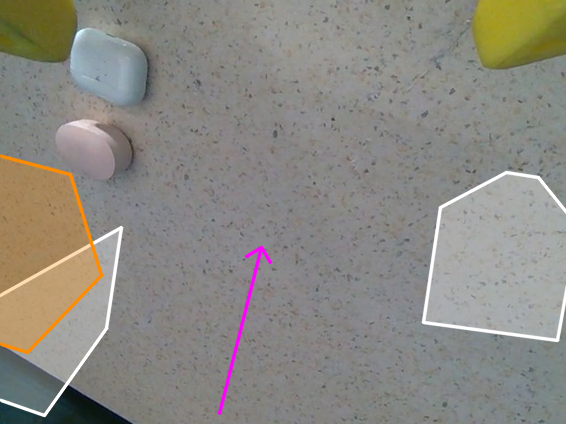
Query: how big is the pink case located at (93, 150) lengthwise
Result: 2.4 inches.
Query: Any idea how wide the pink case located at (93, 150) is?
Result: 1.7 inches.
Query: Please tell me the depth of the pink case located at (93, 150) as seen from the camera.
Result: 12.7 inches.
